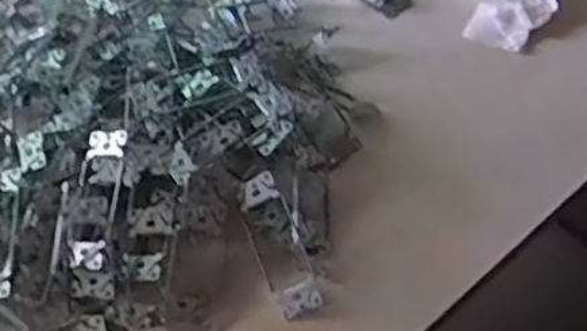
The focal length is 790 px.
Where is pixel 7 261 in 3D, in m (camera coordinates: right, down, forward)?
(-0.206, 0.069, 0.564)

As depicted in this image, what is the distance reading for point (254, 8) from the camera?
0.747 meters

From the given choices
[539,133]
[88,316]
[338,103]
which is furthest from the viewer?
[539,133]

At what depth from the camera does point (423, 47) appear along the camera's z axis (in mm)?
731

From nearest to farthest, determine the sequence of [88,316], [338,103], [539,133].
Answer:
[88,316] < [338,103] < [539,133]

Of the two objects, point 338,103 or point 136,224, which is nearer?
point 136,224

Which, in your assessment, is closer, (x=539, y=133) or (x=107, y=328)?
(x=107, y=328)

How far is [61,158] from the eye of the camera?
643 mm

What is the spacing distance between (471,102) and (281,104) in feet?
0.680

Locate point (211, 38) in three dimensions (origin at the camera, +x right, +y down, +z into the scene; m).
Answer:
(-0.073, -0.113, 0.695)

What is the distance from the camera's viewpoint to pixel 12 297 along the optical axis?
579 mm

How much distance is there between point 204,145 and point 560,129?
33.9 cm

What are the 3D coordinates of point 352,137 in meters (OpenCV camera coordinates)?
(0.049, -0.024, 0.651)

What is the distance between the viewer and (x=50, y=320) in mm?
567

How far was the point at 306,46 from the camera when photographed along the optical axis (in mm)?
716

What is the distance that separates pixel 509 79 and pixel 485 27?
2.08 inches

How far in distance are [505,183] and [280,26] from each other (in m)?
0.254

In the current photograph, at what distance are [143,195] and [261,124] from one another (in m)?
0.108

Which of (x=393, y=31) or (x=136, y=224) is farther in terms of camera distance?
(x=393, y=31)

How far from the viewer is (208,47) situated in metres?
0.691

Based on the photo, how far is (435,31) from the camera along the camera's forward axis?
73.7 cm

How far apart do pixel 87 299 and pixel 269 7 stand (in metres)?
0.324

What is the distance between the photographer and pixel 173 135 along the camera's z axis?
0.628m
